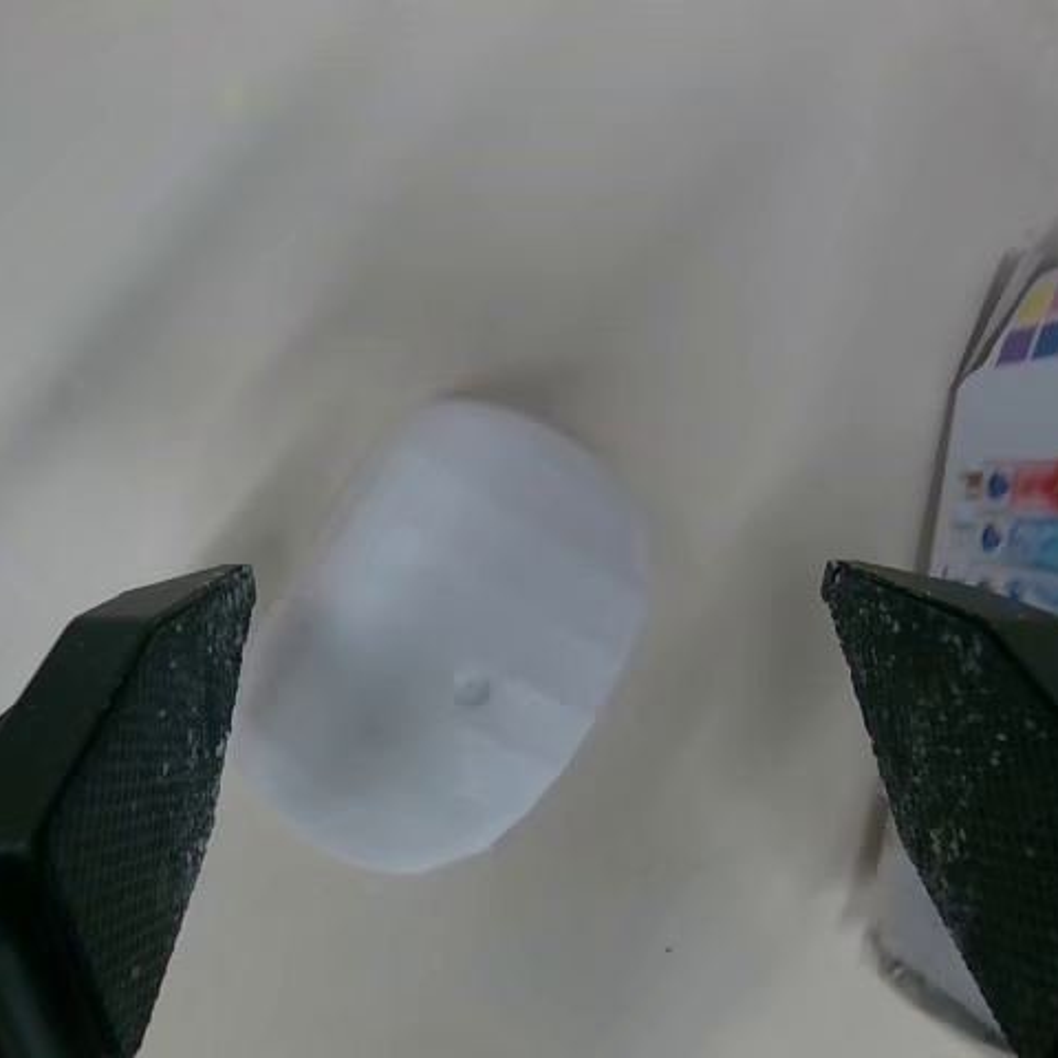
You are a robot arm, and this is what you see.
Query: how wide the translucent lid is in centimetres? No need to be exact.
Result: 4 cm
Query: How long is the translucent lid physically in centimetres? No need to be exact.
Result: 6 cm
